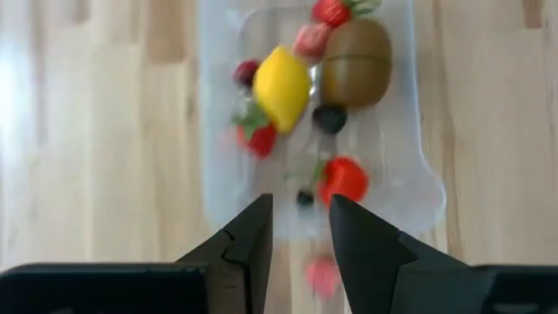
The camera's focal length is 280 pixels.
best vertical move in the frame to get away from the dark blackberry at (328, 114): down
the on-screen vertical direction for getting the brown kiwi to the dark blackberry is down
To align with the gripper, the dark blackberry must be shifted in the image frame to the left.
Direction to move the gripper sideways, away from the brown kiwi: left.
The correct sideways move for the gripper to line up with the yellow lemon is to the left.
Gripper direction (vertical, image) to get away from the yellow lemon: down.
